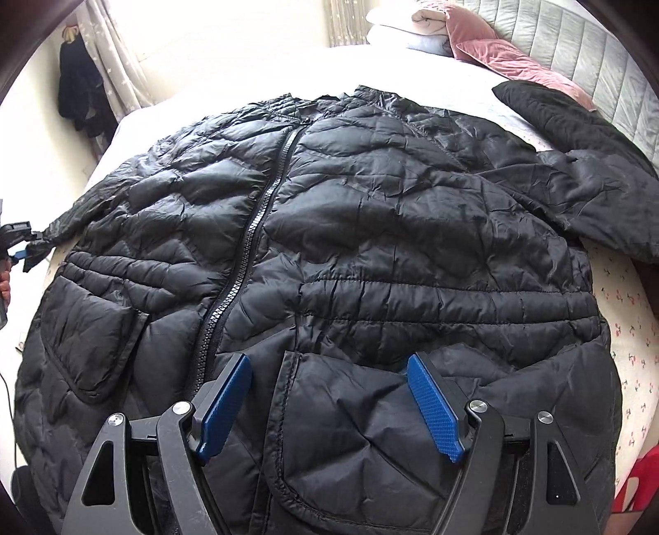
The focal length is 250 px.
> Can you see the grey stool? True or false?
False.
> Where in the image do you see the large black quilted puffer jacket, and how far from the camera (in cm)?
[350, 231], 16 cm
> How far does point [470, 94] lie from the point of view of this shot in cm? No need to be exact. Number only.
42
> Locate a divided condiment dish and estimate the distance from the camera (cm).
No divided condiment dish in this image.
